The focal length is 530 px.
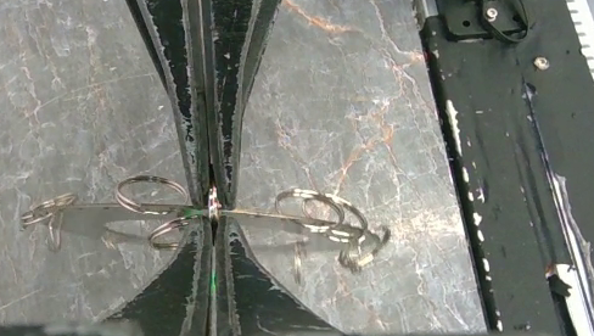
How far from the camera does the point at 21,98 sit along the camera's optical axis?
417mm

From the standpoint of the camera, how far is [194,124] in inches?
4.92

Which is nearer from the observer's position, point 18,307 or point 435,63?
point 18,307

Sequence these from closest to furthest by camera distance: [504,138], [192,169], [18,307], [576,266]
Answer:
[192,169]
[18,307]
[576,266]
[504,138]

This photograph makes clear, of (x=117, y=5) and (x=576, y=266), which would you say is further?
(x=117, y=5)

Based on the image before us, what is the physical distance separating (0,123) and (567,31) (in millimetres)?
467

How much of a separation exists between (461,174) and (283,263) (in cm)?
14.9

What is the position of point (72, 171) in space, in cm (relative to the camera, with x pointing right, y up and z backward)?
(-17.9, -0.2, -39.9)

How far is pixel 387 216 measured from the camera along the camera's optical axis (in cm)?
39.9

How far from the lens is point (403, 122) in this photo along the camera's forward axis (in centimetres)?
42.3

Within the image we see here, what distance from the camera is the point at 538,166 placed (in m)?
0.41

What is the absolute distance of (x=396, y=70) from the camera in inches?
17.25

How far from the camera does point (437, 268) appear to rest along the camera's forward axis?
38.9cm

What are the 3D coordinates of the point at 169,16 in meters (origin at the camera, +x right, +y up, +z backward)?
(-0.028, 0.034, -0.114)

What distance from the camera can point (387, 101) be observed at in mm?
429

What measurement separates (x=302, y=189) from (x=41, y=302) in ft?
0.69

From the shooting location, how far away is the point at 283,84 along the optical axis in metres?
0.43

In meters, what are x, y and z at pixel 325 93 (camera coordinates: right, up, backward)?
(0.021, 0.060, -0.430)

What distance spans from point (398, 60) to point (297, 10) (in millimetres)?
95

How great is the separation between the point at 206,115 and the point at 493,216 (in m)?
0.32

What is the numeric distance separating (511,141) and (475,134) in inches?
1.04

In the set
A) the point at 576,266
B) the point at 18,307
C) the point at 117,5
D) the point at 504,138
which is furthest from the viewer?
the point at 117,5

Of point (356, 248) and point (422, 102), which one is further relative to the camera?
point (422, 102)
